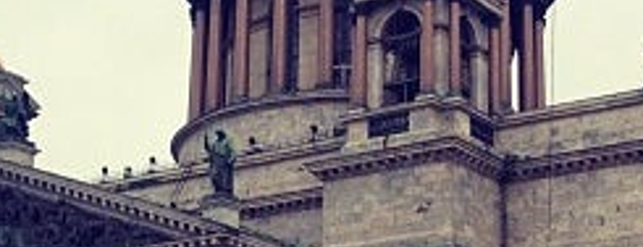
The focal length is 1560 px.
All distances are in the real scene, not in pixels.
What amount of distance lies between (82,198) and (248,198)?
6.68 metres

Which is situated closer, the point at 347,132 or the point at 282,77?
the point at 347,132

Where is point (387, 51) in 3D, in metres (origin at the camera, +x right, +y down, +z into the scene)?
(1.76, -1.94, 42.13)

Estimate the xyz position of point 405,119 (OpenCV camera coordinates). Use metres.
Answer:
(2.15, -0.10, 40.13)

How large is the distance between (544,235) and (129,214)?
34.2 feet

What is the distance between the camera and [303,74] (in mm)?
51251

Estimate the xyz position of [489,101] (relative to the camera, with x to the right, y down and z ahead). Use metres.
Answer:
(4.60, -0.62, 42.73)

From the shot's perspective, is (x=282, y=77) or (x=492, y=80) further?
(x=282, y=77)

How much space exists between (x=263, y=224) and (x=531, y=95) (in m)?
13.8

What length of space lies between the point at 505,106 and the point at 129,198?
45.7 ft

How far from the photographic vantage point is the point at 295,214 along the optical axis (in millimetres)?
42695

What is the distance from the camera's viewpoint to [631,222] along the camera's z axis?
125 ft

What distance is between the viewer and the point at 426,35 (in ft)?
133

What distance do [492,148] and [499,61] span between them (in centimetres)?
466

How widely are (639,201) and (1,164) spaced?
16.0 meters

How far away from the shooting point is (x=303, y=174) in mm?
43404

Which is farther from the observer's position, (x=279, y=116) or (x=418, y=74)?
(x=279, y=116)

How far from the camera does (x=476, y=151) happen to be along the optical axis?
39.2 meters

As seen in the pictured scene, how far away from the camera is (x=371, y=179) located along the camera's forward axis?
1569 inches

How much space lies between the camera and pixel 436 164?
38633 millimetres

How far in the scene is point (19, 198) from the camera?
39.7 meters
